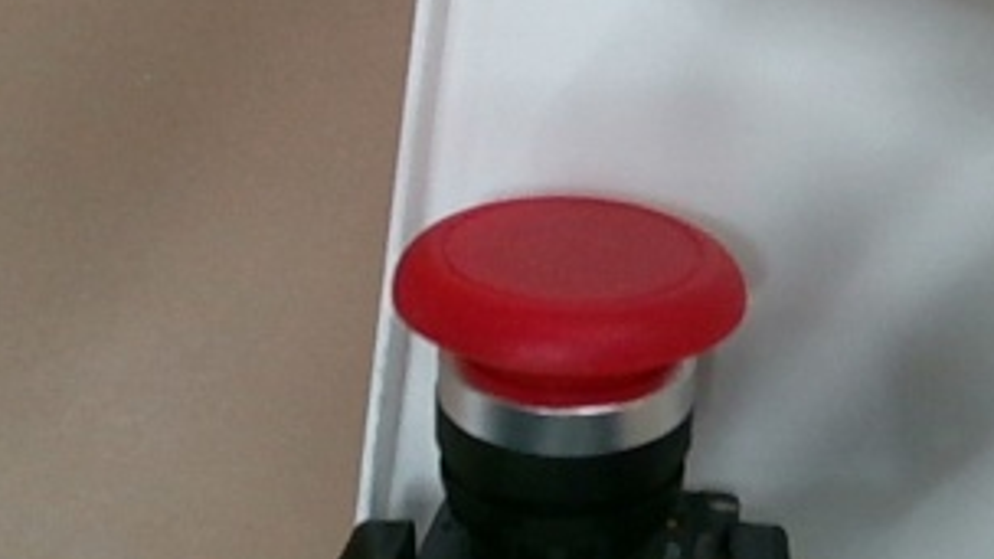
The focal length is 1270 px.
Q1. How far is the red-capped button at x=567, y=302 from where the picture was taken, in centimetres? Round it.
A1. 13 centimetres

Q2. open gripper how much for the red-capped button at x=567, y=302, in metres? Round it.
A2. 0.04 metres

